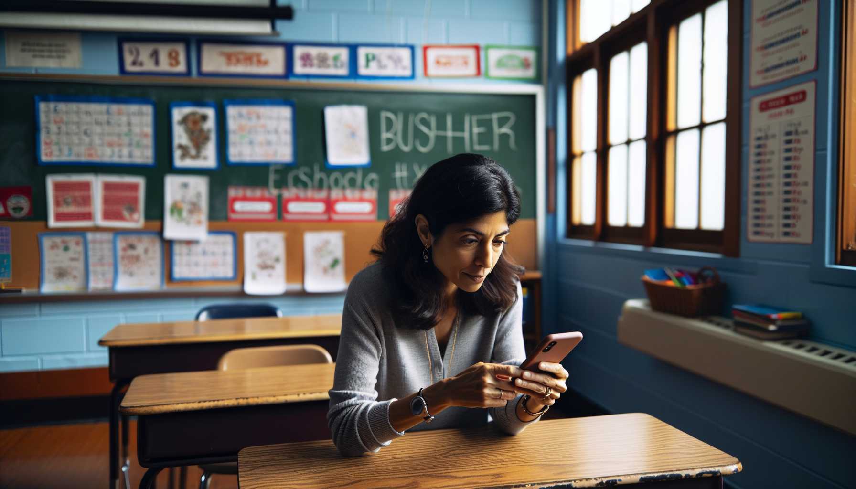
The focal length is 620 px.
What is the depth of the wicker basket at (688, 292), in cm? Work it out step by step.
Endpoints: (644, 290), (726, 289)
True size ≈ 31.2 cm
Size in pixels = sqrt((726 - 644)^2 + (290 - 289)^2) = 82 px
Depth = focal length * true size / size in pixels = 620 * 31.2 / 82 = 235.9 cm
